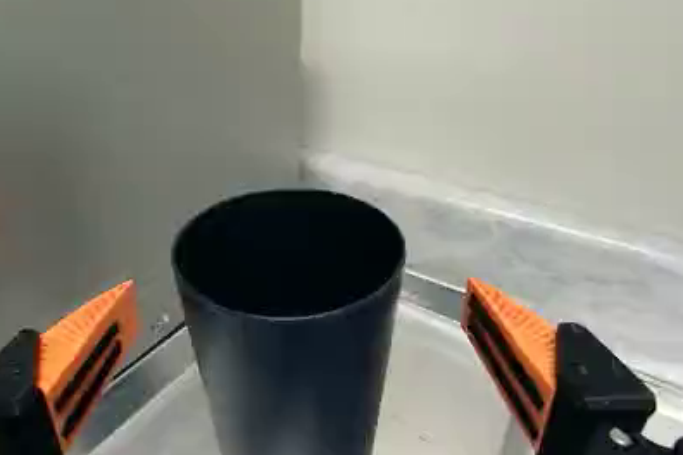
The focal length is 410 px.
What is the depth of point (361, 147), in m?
0.422
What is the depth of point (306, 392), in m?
0.137
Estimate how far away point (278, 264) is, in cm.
20.8
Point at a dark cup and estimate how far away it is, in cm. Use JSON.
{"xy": [287, 274], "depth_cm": 21.0}
